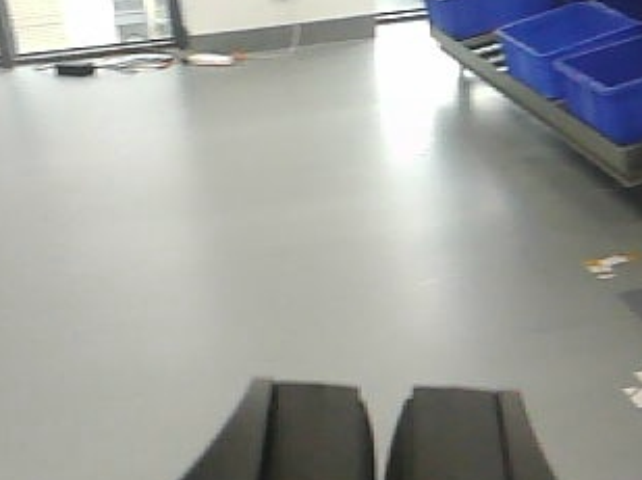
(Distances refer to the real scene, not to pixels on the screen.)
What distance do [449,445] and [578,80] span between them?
2576mm

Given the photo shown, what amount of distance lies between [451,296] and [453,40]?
1610 mm

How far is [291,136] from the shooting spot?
3.438 metres

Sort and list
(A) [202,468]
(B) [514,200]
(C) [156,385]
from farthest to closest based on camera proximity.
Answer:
(B) [514,200] → (C) [156,385] → (A) [202,468]

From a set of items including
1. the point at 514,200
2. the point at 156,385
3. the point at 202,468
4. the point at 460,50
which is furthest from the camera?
the point at 460,50

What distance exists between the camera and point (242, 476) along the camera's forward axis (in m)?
0.096

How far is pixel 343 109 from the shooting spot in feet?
12.125

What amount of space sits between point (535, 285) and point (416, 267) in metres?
0.294

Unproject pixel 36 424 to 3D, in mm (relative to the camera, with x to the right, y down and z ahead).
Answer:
(-530, 345, 1956)

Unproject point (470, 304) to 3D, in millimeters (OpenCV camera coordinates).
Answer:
(326, 140, 2229)

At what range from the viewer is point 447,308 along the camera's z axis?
87.32 inches

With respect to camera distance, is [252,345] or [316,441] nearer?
[316,441]

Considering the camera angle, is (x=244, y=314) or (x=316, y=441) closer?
(x=316, y=441)

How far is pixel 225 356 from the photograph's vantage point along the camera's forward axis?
83.34 inches

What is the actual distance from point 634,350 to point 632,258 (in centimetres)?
41.3

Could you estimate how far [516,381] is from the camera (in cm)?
192.0

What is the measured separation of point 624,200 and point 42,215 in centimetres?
161.6

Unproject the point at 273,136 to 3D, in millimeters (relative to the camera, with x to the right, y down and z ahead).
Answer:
(-159, -350, 3455)

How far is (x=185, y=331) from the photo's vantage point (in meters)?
2.242

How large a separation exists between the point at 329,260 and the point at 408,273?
8.38 inches

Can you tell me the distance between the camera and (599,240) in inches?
96.91

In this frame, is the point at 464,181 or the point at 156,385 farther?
the point at 464,181

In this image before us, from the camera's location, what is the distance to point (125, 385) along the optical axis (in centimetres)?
205.7
